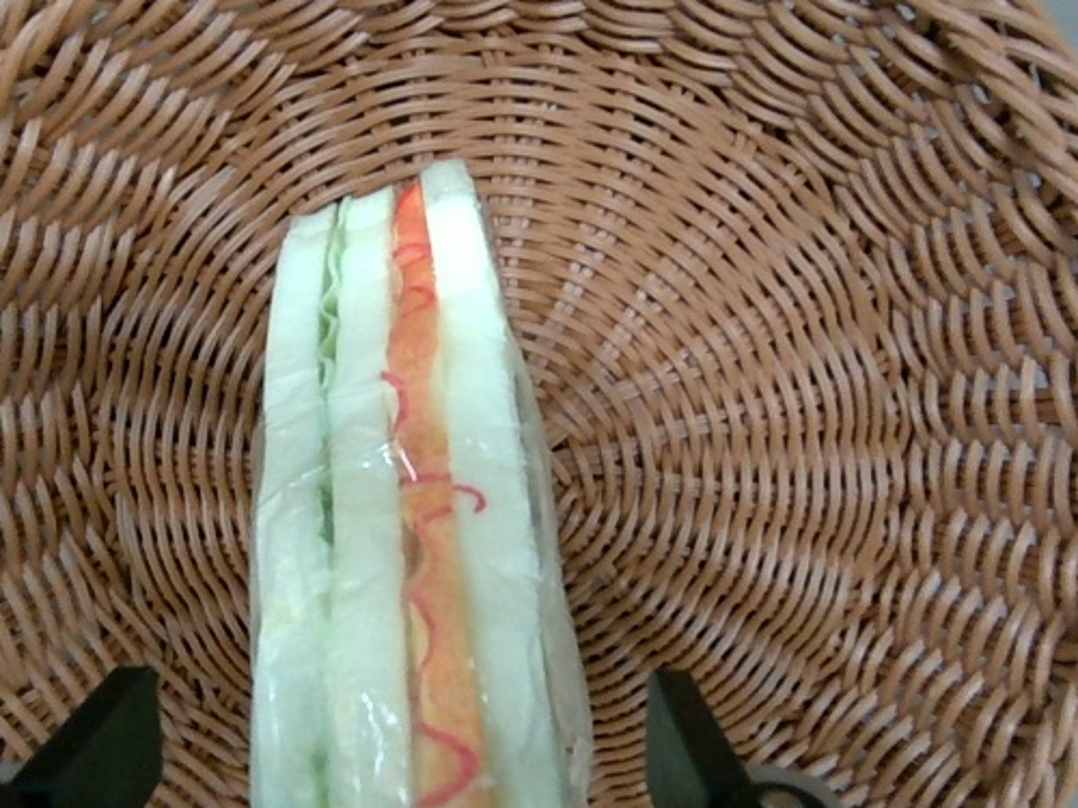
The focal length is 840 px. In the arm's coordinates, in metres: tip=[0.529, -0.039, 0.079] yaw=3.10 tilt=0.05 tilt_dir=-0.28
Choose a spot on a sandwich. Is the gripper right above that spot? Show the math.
Sandwich: at (412, 597)
Where the gripper would land: (409, 683)
Gap right in the picture ≈ 0.004 m
Gap up in the picture ≈ 0.027 m
Picture right, in the arm's axes = (cos(yaw), sin(yaw)) = (cos(3.10), sin(3.10)) = (-0.999, 0.042)
Picture up, in the arm's axes = (-sin(yaw), cos(yaw)) = (-0.042, -0.999)
Move = gap right × picture right + gap up × picture up = 0.004 × (-0.999, 0.042) + 0.027 × (-0.042, -0.999) = (-0.005, -0.027) m
New position = tip + move = (0.529, -0.039) + (-0.005, -0.027) = (0.524, -0.066) m
Length of the move = √((-0.005)² + (-0.027)²) = 0.027 m
Lined up (within 0.02 m)? 0.027 ≥ 0.02, so no
